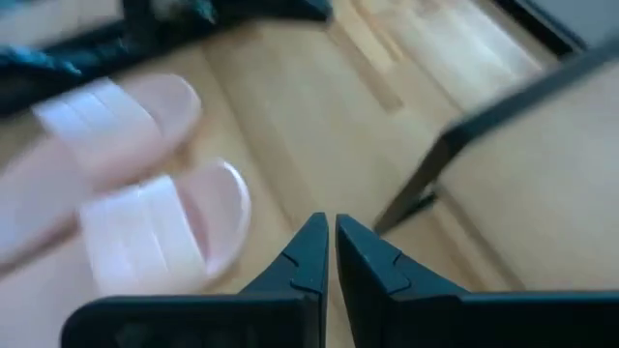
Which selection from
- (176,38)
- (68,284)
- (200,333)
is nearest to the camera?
(200,333)

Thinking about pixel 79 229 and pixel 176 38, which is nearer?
pixel 79 229

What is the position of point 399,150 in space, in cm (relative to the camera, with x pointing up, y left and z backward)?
(2.6, -9.5, -32.7)

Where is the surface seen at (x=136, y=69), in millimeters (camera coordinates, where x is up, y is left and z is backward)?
(129, 209, -381)

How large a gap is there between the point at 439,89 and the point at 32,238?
44.2 cm

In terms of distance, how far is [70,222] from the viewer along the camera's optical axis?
0.290 m

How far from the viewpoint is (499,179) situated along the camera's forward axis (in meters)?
0.343

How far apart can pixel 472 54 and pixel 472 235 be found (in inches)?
8.97

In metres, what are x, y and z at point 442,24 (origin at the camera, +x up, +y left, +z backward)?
(0.200, -0.178, -0.416)

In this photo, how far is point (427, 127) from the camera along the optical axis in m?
0.344

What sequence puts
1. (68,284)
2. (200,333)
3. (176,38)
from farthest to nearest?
(176,38) > (68,284) > (200,333)

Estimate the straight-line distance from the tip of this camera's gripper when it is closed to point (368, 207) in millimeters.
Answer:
200

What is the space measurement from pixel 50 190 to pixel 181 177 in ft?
0.411

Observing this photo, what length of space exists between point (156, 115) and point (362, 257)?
1.004 ft

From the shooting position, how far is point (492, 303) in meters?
0.035

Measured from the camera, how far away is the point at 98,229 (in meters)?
0.255

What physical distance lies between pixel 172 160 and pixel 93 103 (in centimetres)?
8.7

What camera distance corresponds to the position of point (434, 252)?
29.8 centimetres

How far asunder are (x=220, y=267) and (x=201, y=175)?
9.1 cm

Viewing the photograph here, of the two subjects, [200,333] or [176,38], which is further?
[176,38]

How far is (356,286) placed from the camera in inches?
3.21

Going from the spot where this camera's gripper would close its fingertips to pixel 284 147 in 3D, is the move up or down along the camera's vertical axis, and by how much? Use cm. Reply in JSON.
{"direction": "up", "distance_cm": 4.8}

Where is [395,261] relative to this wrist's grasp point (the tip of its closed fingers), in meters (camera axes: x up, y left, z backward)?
(-0.001, -0.009, 0.038)

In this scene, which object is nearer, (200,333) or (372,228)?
(200,333)

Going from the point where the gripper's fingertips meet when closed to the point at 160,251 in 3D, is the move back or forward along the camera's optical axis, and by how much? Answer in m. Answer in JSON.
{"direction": "forward", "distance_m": 0.147}

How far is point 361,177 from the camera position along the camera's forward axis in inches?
12.42

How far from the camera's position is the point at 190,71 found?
0.383 m
